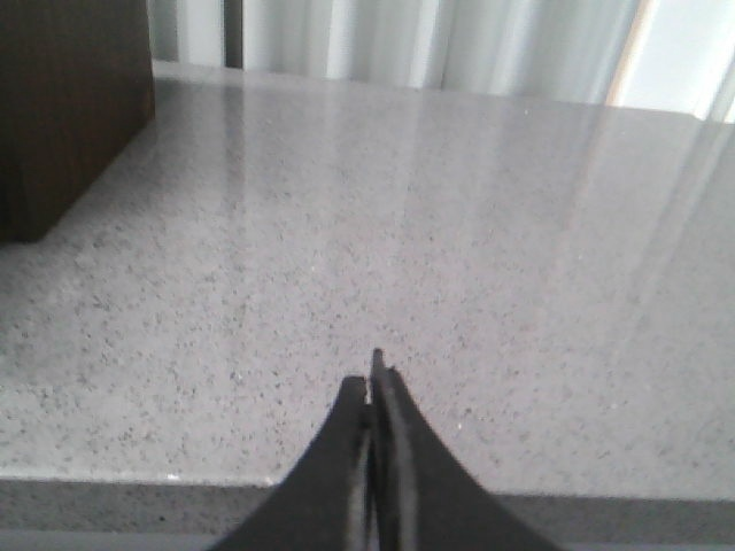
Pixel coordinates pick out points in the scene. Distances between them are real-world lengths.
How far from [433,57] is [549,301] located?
0.482m

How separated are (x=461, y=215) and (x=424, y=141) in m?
0.162

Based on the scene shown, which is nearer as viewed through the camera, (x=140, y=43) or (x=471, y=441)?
(x=471, y=441)

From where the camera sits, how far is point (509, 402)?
295 millimetres

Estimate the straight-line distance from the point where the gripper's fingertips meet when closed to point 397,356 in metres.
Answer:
0.200

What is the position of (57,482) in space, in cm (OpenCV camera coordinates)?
(-12.5, 9.0, 23.2)

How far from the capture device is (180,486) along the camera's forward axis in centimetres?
23.7

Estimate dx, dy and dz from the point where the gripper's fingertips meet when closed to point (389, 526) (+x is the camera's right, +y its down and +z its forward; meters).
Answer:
(0.001, 0.006, -0.036)

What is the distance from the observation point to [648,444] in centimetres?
28.1

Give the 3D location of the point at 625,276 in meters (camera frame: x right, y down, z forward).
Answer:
(0.190, 0.010, 0.414)

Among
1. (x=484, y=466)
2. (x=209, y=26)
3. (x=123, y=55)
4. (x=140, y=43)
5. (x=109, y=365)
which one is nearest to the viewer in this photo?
(x=484, y=466)

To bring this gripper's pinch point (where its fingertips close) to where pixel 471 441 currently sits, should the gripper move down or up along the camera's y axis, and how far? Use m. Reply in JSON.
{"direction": "down", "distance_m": 0.053}

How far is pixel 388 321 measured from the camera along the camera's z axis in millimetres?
339

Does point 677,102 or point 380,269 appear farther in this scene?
point 677,102

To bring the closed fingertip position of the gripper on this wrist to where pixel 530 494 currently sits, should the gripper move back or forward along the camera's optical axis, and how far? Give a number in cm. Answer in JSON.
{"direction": "forward", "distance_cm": 13.4}

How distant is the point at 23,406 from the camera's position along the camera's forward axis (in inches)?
10.21

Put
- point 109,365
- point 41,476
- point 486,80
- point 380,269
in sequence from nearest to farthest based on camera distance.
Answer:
point 41,476 → point 109,365 → point 380,269 → point 486,80

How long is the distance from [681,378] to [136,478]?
0.954ft

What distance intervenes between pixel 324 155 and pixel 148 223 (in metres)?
0.194

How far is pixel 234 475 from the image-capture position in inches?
9.49

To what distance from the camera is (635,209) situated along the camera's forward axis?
1.683 ft

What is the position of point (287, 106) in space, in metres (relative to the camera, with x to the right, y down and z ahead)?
(-0.087, -0.179, 0.650)

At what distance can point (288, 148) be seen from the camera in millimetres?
544

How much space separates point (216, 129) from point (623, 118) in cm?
52.2

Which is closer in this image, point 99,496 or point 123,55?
point 99,496

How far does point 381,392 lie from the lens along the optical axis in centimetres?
10.2

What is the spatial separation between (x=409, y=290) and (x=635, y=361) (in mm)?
140
